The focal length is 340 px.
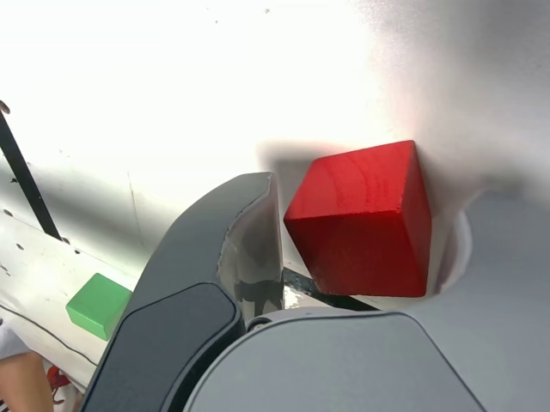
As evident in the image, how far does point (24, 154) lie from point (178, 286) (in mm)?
221

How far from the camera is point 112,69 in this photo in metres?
0.151

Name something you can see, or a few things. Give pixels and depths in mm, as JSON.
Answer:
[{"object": "red cube", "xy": [365, 219], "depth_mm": 99}, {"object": "green cube", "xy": [99, 304], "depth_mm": 303}]

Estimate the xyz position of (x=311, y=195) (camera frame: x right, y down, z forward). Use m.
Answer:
(0.014, -0.004, 0.116)

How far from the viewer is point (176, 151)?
6.71 inches

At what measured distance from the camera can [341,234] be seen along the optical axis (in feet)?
0.347

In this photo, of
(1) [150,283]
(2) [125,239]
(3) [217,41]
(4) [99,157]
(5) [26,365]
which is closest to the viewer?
(1) [150,283]

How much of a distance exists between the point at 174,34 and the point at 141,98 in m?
0.039

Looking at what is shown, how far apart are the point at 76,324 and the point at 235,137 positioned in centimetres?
27.3

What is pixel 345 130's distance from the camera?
0.420 ft

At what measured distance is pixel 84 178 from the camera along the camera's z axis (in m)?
0.220

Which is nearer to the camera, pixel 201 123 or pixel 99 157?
pixel 201 123

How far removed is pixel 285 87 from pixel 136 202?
0.135 meters

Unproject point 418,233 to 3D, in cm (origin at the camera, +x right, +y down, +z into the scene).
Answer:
(4.7, 0.9, 10.8)

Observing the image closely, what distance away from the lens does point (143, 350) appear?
63 millimetres

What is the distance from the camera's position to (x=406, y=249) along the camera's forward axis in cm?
10.0

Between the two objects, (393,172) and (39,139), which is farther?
(39,139)

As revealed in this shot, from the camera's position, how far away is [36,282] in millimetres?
423
